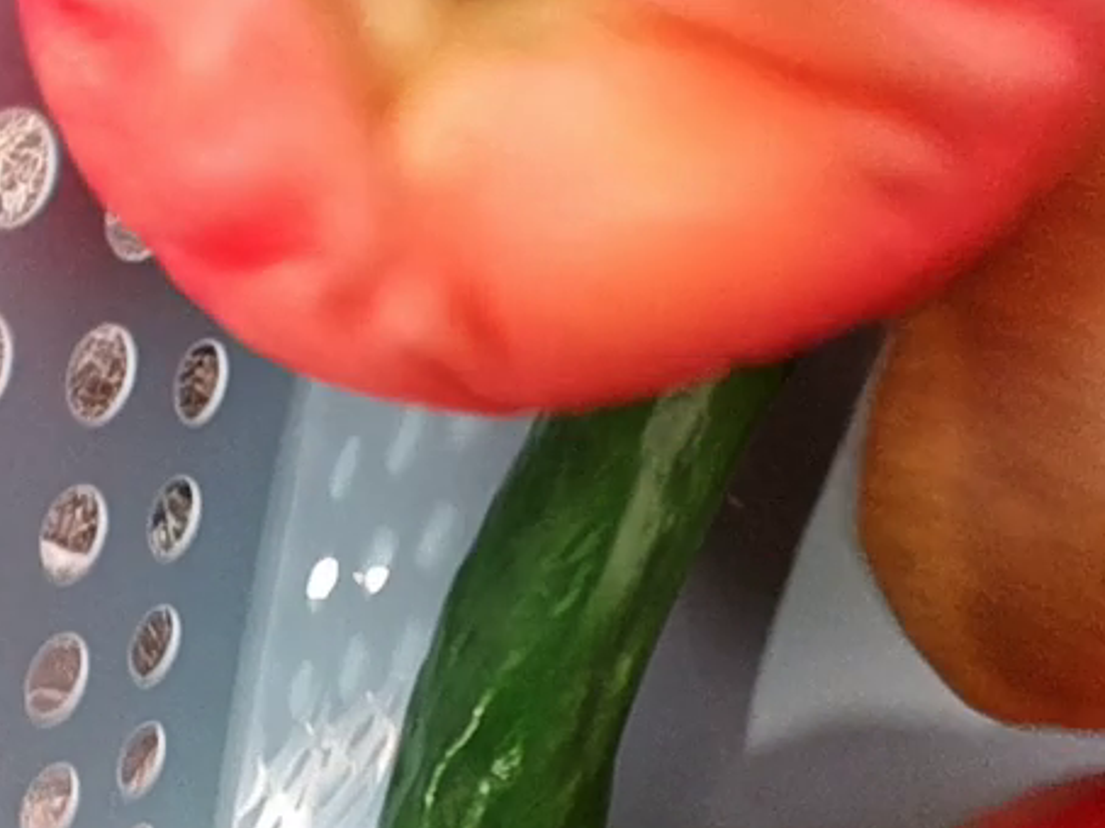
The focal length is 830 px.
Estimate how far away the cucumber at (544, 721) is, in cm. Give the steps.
True span ≈ 1.8 cm
Edges: (417, 678), (617, 746)
Span in the image = √((617 − 417)² + (746 − 678)²) = 211 px
Distance from the camera = focal length × true span / span in the image = 830 × 1.8 / 211 = 7.1 cm
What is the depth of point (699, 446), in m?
0.063
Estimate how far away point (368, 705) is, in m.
0.105
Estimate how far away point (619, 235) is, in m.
0.043
